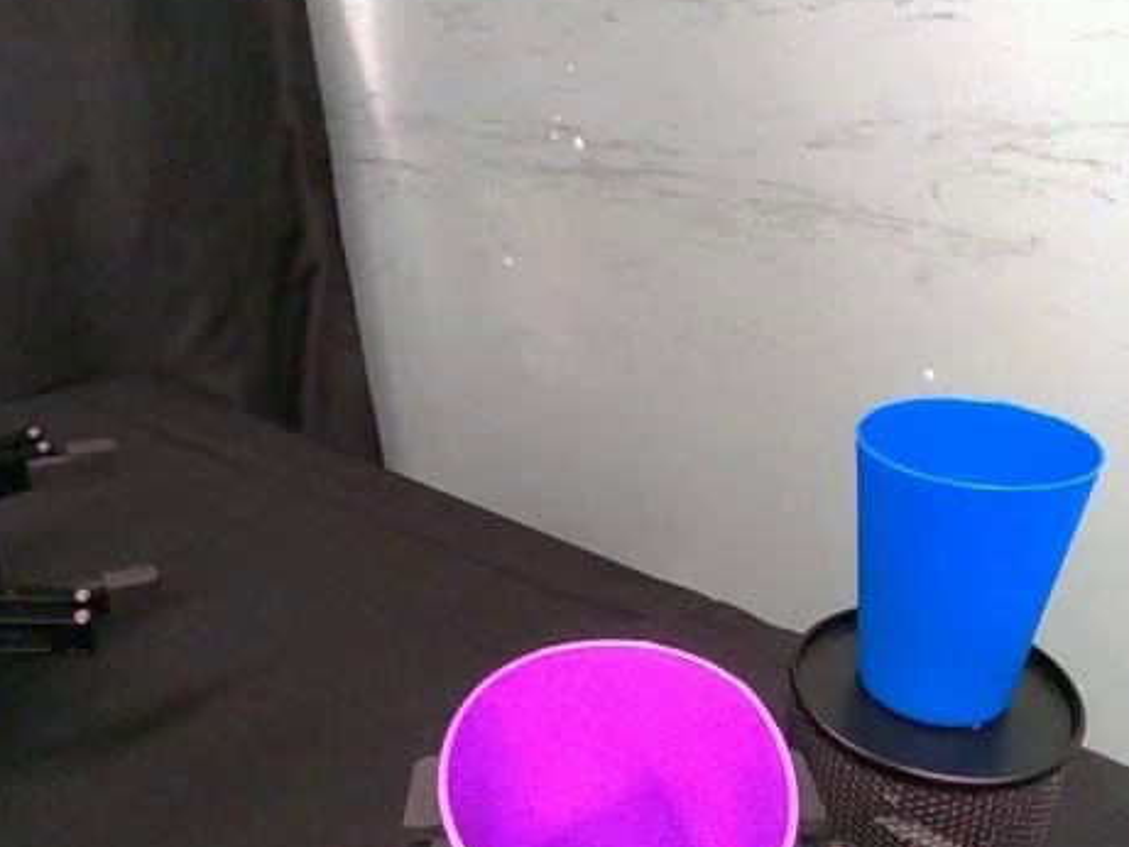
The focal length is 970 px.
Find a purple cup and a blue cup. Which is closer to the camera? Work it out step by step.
Purple cup: pixel (615, 777), depth ≈ 16.5 cm
Blue cup: pixel (973, 490), depth ≈ 23.9 cm
Comparison: 16.5 < 23.9
Closer: purple cup
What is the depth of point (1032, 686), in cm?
29.6
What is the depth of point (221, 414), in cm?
77.1
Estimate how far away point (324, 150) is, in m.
0.956
